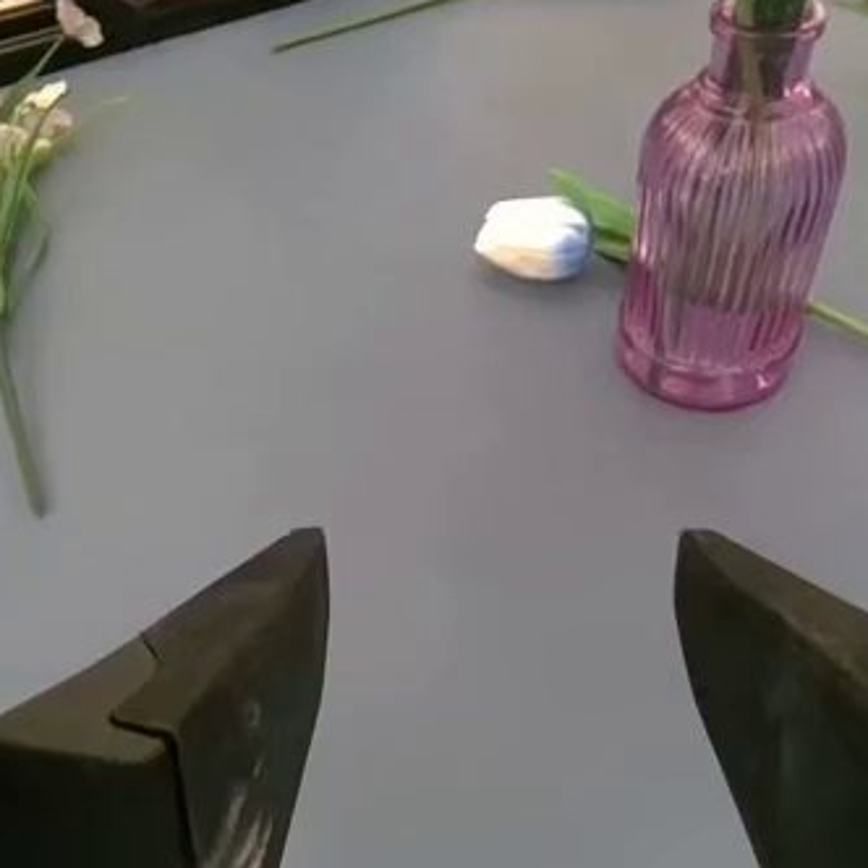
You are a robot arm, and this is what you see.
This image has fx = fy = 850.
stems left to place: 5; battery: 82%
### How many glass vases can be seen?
One vase.

### How far are the tips of the gripper jaws from the pink vase @ (730, 226)? Report lengths in cm. No need to be exact. Answer in a sentence.
It measures 17 centimetres.

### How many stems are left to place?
There are 5 stems left to place.

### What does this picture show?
Two dark gripper fingers reach over a grey surface with a ribbed pink glass vase, a white tulip lying behind it, and other flower stems scattered around.

